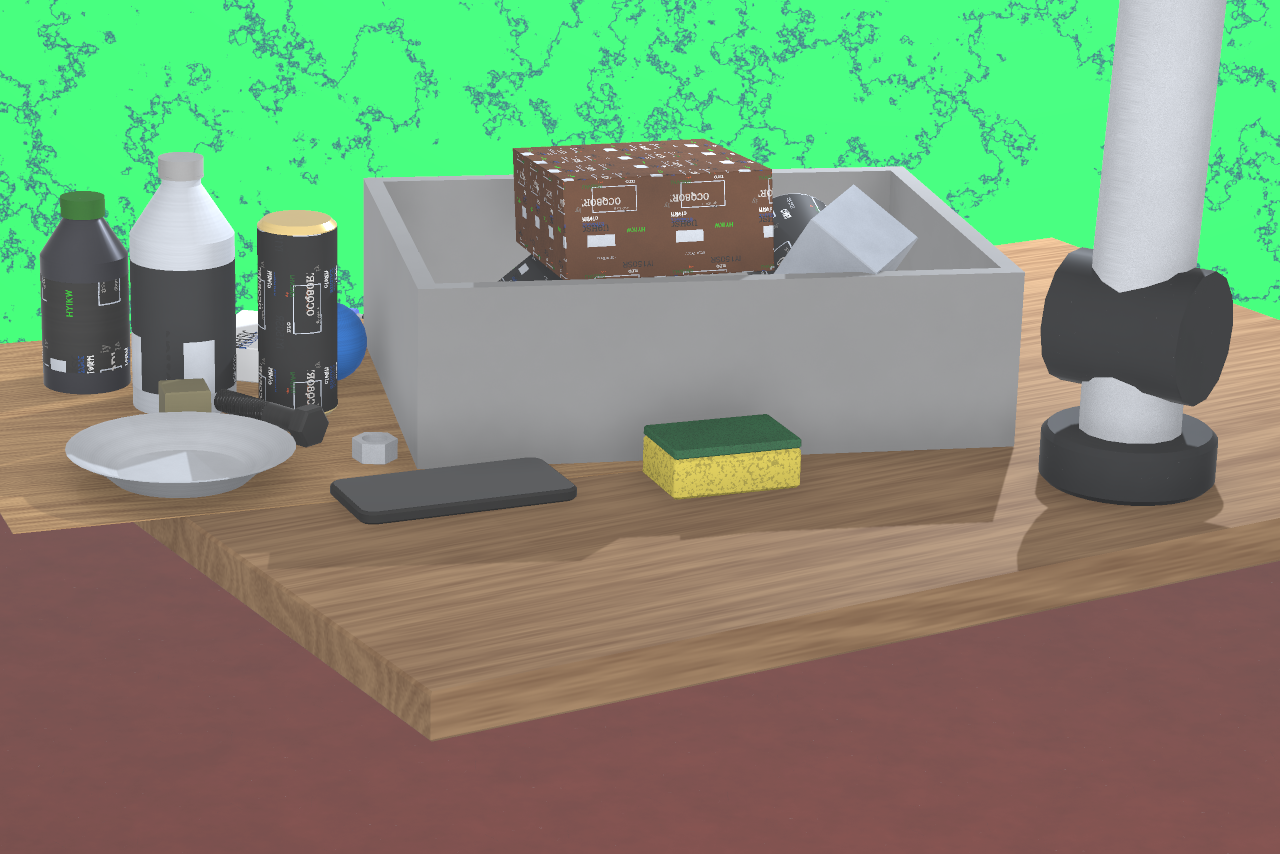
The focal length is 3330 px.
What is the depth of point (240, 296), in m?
4.649
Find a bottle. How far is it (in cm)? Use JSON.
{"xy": [182, 286], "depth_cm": 220.1}
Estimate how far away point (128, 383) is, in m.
2.296
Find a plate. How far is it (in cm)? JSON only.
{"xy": [180, 452], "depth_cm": 214.6}
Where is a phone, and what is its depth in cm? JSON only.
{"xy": [452, 490], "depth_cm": 207.5}
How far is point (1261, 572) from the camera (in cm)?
413.0
